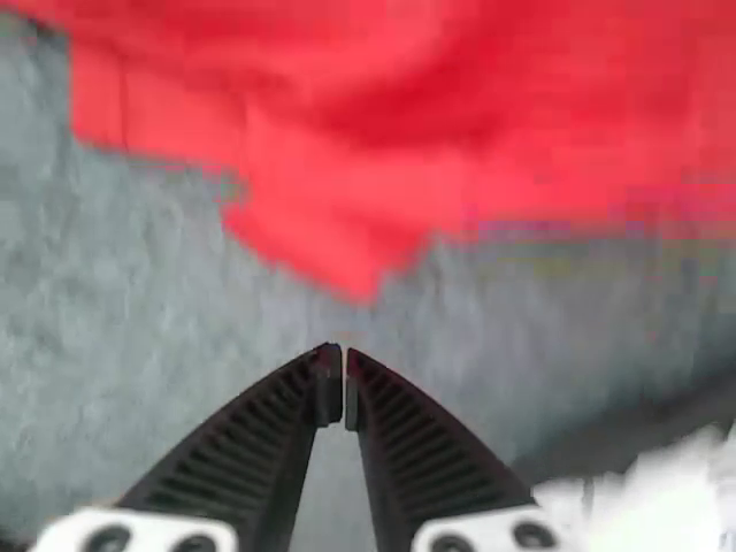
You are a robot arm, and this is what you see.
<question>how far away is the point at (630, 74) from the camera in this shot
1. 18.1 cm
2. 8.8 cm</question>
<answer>1.</answer>
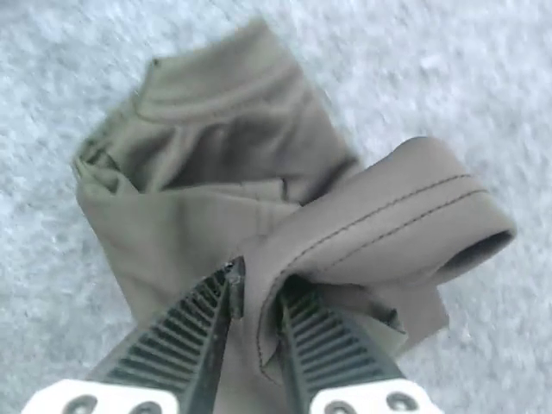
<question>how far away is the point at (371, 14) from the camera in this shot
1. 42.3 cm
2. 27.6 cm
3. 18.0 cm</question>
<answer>3.</answer>
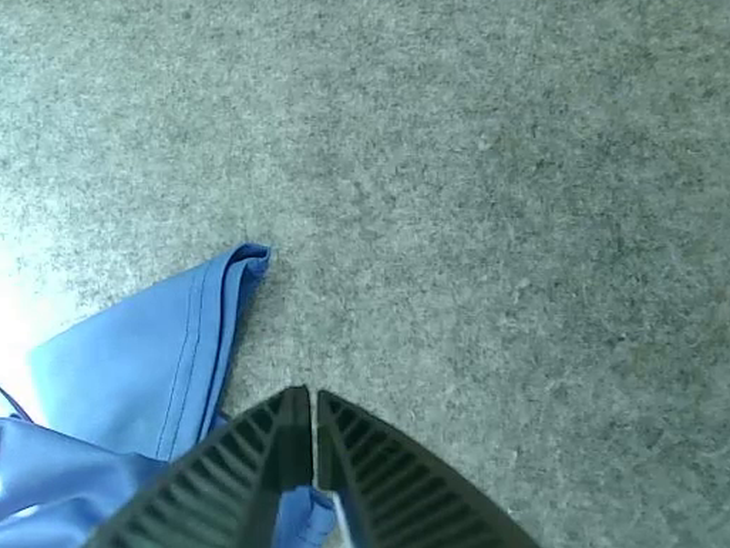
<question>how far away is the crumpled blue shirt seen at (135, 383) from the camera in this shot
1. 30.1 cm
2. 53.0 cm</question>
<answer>1.</answer>
